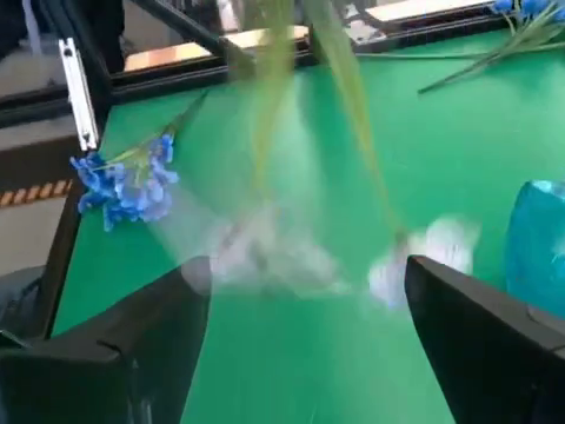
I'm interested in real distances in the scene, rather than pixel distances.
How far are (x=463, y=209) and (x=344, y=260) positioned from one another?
13.1cm

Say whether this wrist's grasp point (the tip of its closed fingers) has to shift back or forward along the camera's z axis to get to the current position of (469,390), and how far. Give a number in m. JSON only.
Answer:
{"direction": "back", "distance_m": 0.026}

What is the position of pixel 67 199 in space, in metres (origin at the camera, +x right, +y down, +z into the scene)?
(-0.256, -0.015, 0.449)

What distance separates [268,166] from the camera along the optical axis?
45.8 cm

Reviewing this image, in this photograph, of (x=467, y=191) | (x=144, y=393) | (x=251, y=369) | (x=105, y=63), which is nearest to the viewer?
(x=144, y=393)

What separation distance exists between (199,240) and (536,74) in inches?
19.50

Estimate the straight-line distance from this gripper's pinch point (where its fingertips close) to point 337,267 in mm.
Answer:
242

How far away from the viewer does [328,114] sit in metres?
0.518

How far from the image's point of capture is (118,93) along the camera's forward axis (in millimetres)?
585

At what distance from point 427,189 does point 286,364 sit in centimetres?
23.0

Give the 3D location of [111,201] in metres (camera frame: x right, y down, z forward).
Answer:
(-0.173, -0.010, 0.384)

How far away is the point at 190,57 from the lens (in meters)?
0.668

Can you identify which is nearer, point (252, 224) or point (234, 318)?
point (234, 318)

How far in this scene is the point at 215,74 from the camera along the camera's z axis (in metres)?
0.598

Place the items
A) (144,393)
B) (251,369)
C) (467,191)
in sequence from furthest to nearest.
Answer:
(467,191)
(251,369)
(144,393)

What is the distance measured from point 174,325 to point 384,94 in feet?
1.706

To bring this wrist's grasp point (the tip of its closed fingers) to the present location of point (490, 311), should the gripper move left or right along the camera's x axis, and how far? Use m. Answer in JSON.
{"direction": "right", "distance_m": 0.032}

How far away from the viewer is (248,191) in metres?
0.432

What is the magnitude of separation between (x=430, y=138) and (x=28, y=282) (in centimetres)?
46.6

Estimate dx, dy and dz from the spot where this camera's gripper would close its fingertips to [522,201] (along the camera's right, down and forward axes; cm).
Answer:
(14.9, -2.5, 14.4)

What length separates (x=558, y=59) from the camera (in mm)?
537

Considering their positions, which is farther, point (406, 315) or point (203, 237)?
point (203, 237)

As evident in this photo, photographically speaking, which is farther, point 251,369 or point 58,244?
point 58,244

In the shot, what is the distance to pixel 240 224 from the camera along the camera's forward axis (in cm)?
39.7

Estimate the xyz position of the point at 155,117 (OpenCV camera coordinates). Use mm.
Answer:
(-188, -141, 566)

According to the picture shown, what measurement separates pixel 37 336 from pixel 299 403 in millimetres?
234

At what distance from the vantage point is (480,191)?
388 mm
